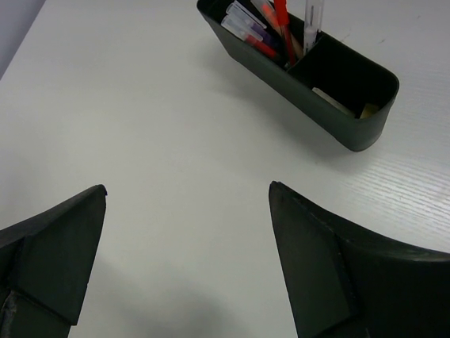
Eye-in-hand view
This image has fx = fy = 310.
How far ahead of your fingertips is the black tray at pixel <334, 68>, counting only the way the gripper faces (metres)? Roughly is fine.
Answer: Something like 0.18 m.
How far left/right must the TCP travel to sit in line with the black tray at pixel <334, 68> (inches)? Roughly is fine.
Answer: It's 6 in right.
